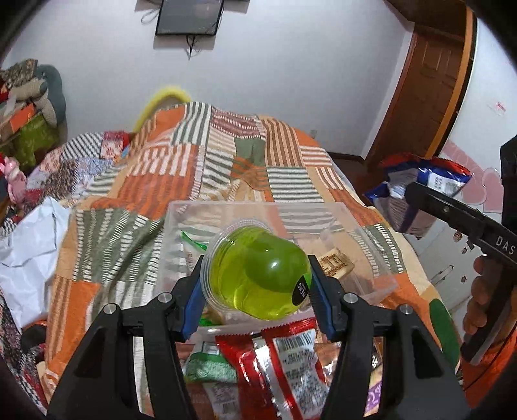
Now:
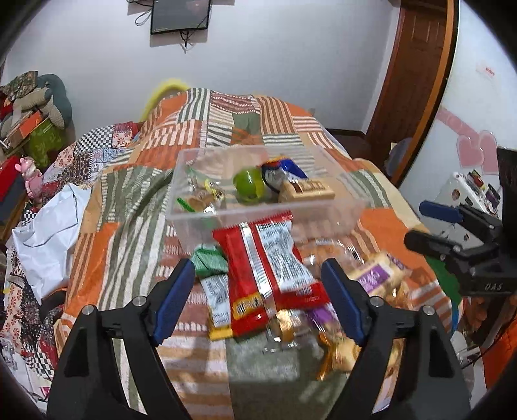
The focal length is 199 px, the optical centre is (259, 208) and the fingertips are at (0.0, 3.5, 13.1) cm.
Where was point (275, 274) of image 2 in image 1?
[299, 408]
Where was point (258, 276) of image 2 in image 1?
[279, 407]
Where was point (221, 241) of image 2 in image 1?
[228, 355]
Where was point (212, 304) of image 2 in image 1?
[218, 413]
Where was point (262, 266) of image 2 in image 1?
[284, 398]
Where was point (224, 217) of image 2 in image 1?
[231, 328]
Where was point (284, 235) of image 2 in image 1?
[309, 355]
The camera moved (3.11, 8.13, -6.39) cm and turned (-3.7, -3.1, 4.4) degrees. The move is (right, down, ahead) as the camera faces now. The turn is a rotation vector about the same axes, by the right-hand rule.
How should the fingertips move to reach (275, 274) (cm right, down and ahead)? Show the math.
Match in image 1: (299, 408)
Lens distortion: too large to triangulate
Depth: about 15.9 cm
Right of the camera: about 1.3 cm
Down from the camera: about 5.5 cm
Offset = (right, down, depth) - fingertips = (1.3, 5.5, 15.9) - (0.0, 3.5, 13.1) = (1.3, 2.0, 2.8) cm
Between the fingers? no
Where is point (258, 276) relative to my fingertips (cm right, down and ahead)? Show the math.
Match in image 1: (279, 407)
Lens distortion: too large to triangulate
Depth: about 16.1 cm
Right of the camera: about 0.0 cm
Down from the camera: about 5.7 cm
Offset = (right, down, depth) - fingertips = (0.0, 5.7, 16.1) - (0.0, 3.5, 13.1) = (0.0, 2.2, 3.0) cm
Between the fingers? no
